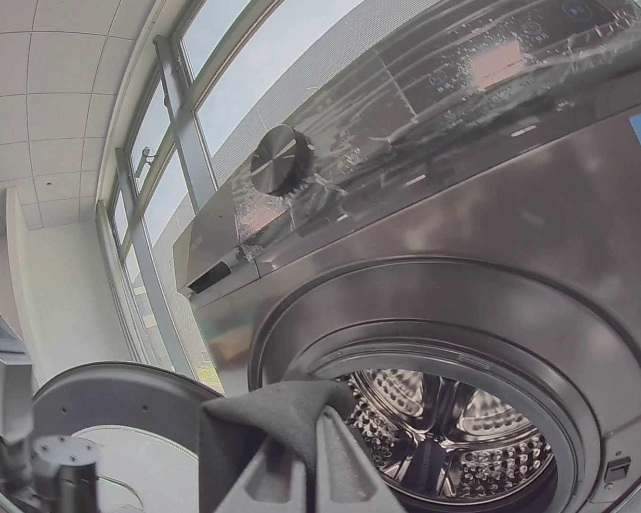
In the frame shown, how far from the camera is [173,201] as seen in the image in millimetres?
1778

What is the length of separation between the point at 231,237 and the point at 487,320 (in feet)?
0.78

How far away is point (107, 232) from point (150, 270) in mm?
1522

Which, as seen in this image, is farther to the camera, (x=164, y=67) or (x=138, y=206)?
(x=138, y=206)

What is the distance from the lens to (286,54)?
0.94 meters

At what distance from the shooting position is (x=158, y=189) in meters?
1.94

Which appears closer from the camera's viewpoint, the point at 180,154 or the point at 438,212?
the point at 438,212

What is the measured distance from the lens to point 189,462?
9.23 inches

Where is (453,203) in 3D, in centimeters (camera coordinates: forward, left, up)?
(13.9, -7.9, 3.2)

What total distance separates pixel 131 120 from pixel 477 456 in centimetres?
333.6

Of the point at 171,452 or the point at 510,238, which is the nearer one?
the point at 510,238

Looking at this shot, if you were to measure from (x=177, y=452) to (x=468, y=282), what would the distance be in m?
0.37

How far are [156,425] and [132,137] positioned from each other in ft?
9.78

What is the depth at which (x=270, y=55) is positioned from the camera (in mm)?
1006

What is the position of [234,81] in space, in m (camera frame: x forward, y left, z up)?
(1.182, 0.457, 0.977)

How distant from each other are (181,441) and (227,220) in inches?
11.32

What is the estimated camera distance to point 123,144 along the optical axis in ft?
7.29

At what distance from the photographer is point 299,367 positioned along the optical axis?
0.828ft

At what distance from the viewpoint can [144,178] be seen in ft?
6.50

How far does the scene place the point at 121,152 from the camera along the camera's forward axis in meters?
2.27

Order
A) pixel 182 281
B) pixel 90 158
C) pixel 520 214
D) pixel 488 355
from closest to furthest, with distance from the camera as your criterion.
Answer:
pixel 520 214
pixel 488 355
pixel 182 281
pixel 90 158

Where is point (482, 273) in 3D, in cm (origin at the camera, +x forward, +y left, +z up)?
(13.8, -9.9, -0.9)

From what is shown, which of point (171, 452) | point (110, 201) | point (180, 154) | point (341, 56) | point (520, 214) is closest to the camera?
point (520, 214)
